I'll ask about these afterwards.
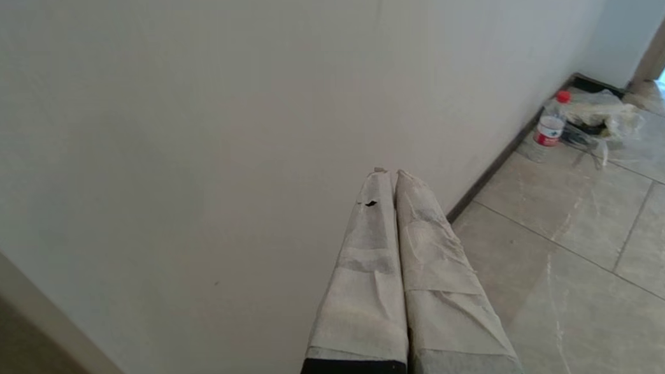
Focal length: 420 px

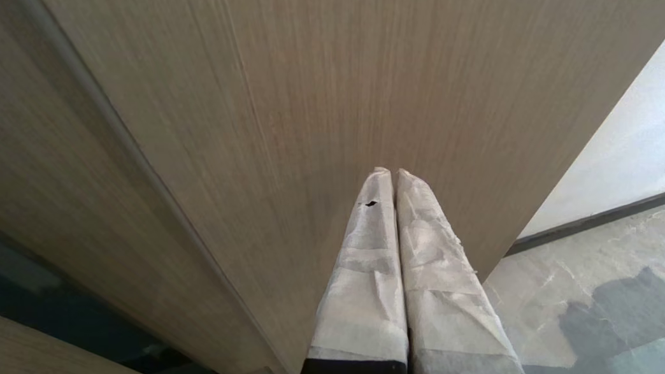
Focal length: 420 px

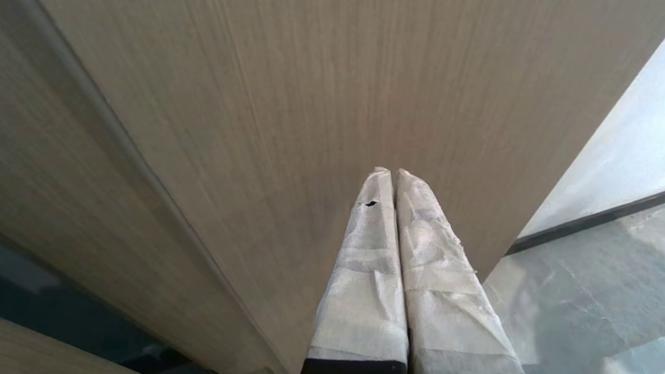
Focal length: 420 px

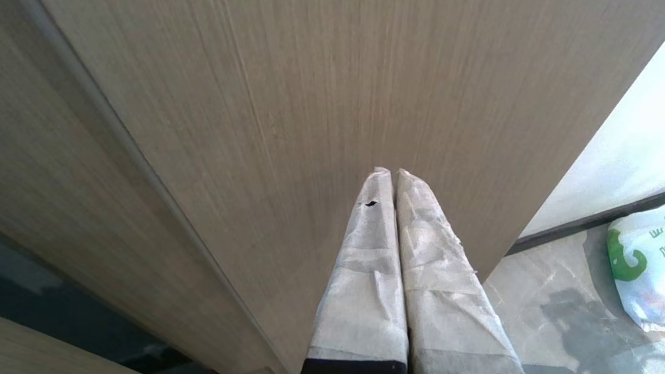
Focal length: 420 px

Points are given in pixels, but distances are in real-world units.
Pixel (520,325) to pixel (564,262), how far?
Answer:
The distance from pixel (520,325) to pixel (564,262) is 175 mm.
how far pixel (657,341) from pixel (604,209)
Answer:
The direct distance between pixel (657,341) and pixel (604,209) works out to 266 mm.
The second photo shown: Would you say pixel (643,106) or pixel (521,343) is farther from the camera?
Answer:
Ranking pixel (643,106) and pixel (521,343) by depth, the farther comes out as pixel (521,343).
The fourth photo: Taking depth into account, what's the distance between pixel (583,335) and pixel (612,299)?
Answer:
Straight-line distance, pixel (583,335) to pixel (612,299): 103 mm.
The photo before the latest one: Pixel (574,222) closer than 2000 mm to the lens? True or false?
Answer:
true
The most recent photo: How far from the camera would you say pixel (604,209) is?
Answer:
The camera is separated from pixel (604,209) by 834 mm.
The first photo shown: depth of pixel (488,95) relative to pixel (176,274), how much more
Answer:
Taking pixel (176,274) as the reference, pixel (488,95) is farther away by 460 mm.
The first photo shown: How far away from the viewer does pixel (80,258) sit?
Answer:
The camera is separated from pixel (80,258) by 293 mm.
